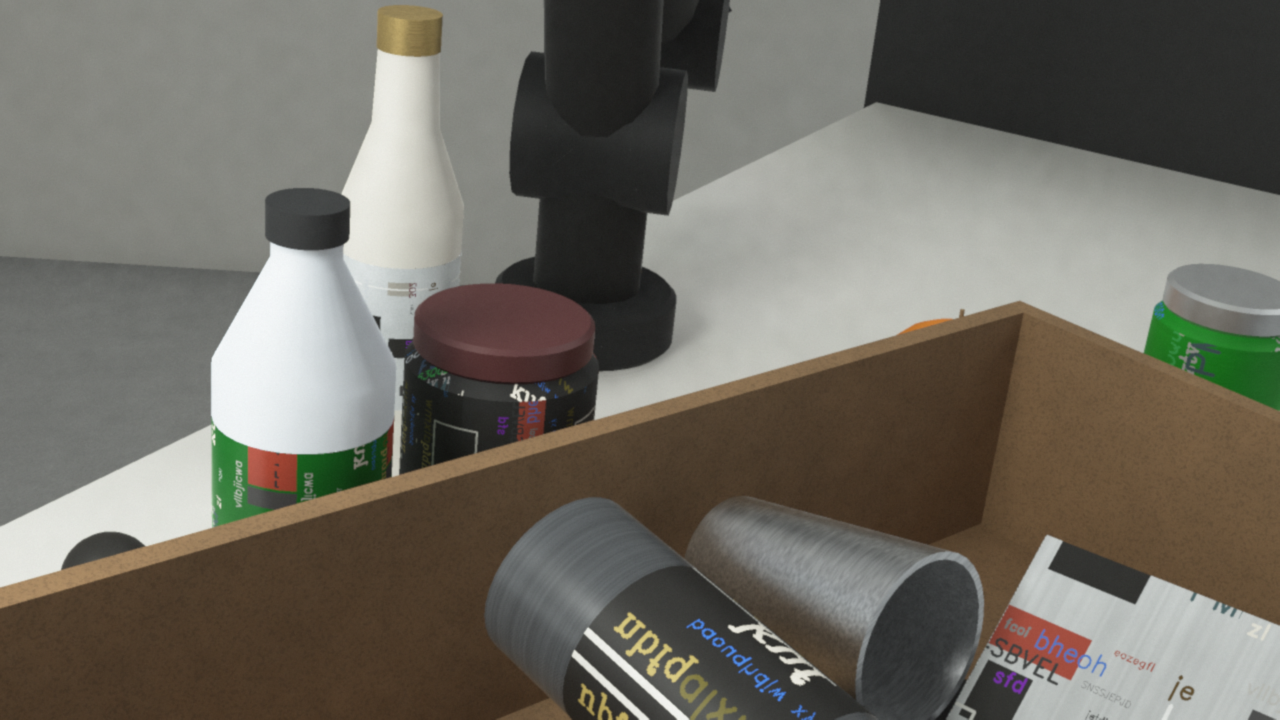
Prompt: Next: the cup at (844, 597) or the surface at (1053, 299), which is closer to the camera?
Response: cup at (844, 597)

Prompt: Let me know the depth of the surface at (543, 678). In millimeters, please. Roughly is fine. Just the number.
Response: 521

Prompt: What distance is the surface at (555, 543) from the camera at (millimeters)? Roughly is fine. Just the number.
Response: 525

